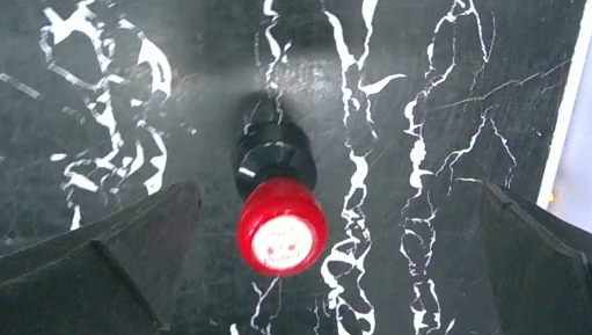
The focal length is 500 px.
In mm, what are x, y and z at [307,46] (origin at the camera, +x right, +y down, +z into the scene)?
(6, -58, 242)

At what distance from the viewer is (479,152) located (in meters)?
0.277

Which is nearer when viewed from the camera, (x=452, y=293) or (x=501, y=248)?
(x=501, y=248)

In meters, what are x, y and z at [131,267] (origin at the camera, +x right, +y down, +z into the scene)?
(-0.034, 0.021, 0.112)

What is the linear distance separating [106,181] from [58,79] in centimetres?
5.4

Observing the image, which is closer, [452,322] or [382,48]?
[382,48]

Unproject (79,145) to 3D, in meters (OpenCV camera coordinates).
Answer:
(-0.102, -0.011, 0.254)

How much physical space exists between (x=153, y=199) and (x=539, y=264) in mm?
91

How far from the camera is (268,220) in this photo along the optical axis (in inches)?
7.69

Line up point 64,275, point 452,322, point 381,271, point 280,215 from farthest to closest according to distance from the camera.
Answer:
point 452,322 → point 381,271 → point 280,215 → point 64,275

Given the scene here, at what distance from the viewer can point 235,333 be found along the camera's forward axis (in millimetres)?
317

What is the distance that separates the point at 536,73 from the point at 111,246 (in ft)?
0.780

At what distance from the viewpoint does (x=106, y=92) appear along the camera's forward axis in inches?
9.58

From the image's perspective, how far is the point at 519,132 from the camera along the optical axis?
274 mm

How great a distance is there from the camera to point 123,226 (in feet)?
0.364

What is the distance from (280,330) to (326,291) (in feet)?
0.127

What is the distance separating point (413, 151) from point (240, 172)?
0.313 ft

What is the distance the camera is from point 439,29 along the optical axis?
0.796 ft

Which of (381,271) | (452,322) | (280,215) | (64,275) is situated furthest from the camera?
(452,322)

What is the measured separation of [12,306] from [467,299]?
301 millimetres

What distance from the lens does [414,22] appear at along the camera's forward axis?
0.240 meters

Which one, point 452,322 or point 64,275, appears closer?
point 64,275

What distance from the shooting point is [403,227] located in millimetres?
295
